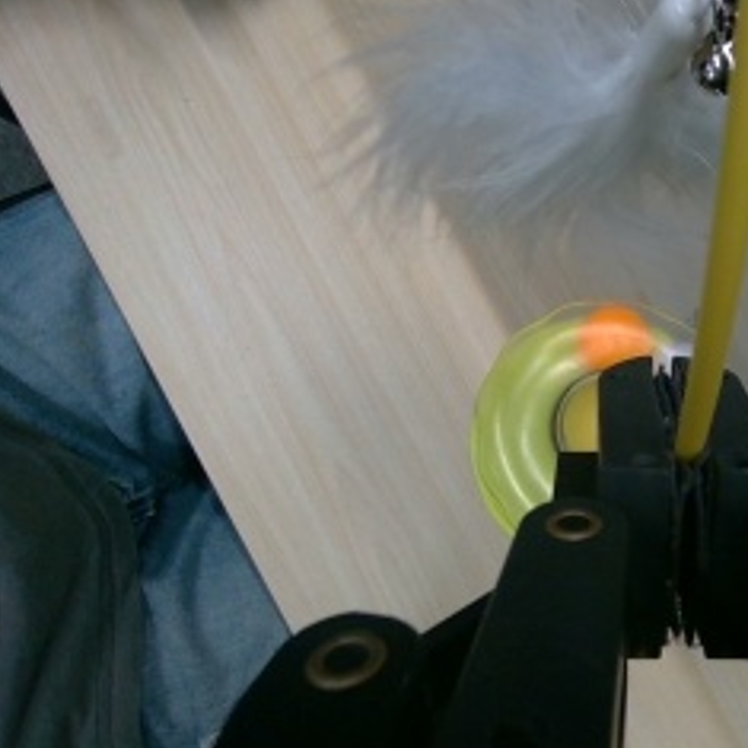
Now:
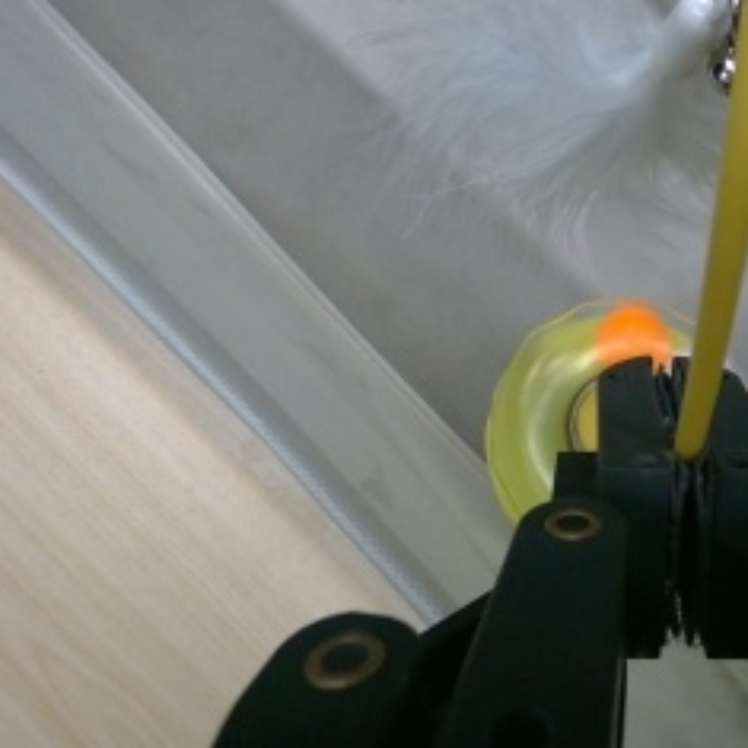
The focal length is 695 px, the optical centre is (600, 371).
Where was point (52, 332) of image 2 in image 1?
[422, 229]
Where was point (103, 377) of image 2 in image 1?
[451, 276]
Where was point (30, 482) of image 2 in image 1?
[371, 338]
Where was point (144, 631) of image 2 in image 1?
[426, 482]
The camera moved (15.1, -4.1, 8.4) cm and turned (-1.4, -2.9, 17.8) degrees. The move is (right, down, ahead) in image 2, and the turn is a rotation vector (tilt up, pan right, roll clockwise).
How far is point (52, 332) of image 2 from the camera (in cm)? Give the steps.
In image 1: (422, 229)
Lens distortion: small
With the camera's turn undone = (422, 229) rotated by (1.4, 2.9, -17.8) degrees = (421, 269)
Parallax in x = 421 - 52 = 369 px
Pixels from centre = 421 - 600 = -179 px
Depth = (focal length * move right - pixels from centre * move ahead) / parallax = (695 * 15.1 - (-179) * 8.4) / 369 = (10494.5 - (-1503.6)) / 369 = 11998.1 / 369 = 32.5 cm
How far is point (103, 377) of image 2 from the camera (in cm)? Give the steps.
In image 1: (451, 276)
Lens distortion: small
With the camera's turn undone = (451, 276) rotated by (1.4, 2.9, -17.8) degrees = (462, 304)
Parallax in x = 462 - 103 = 359 px
Pixels from centre = 462 - 600 = -138 px
Depth = (focal length * move right - pixels from centre * move ahead) / parallax = (695 * 15.1 - (-138) * 8.4) / 359 = (10494.5 - (-1159.2)) / 359 = 11653.7 / 359 = 32.5 cm
